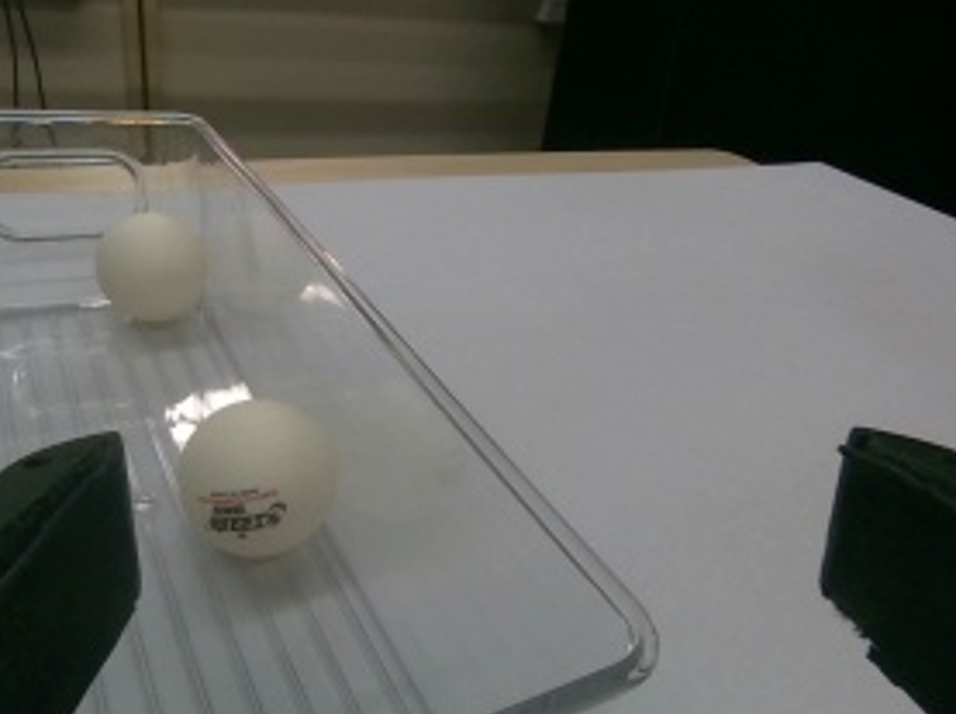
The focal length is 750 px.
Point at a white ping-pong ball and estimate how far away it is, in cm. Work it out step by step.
Location: (260, 457)
Edge pixels: (177, 479), (336, 479)
Span in the image = 336 - 177 = 159 px
Actual span ≈ 3.8 cm
Depth = focal length × actual span / span in the image = 750 × 3.8 / 159 = 17.9 cm
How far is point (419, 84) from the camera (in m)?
1.63
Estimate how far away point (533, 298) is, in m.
0.36
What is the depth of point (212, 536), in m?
0.18
